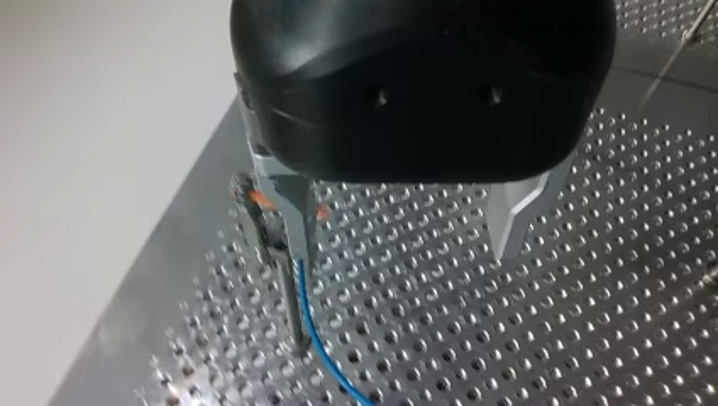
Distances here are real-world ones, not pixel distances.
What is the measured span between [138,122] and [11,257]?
148 mm

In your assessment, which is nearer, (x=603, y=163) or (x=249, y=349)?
(x=249, y=349)

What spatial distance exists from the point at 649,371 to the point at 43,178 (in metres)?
0.472

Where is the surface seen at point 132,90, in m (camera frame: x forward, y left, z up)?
(0.472, 0.210, 0.113)

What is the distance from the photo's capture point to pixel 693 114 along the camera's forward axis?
0.486 metres

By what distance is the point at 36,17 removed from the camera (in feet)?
1.707

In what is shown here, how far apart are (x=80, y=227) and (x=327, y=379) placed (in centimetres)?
22.0

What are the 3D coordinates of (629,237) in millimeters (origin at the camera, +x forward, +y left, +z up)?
(408, -210, -18)

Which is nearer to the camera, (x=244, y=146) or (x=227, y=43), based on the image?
(x=244, y=146)

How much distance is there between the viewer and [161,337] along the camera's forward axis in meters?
0.344

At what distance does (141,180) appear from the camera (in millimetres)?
416

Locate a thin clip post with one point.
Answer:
(283, 279)

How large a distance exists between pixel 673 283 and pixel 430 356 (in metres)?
0.194

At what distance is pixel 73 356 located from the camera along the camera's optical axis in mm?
335

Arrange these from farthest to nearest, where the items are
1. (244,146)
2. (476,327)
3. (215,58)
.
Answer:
(215,58)
(244,146)
(476,327)

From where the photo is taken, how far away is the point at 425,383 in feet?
1.098

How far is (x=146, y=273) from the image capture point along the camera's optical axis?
369mm

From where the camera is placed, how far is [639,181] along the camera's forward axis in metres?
0.438
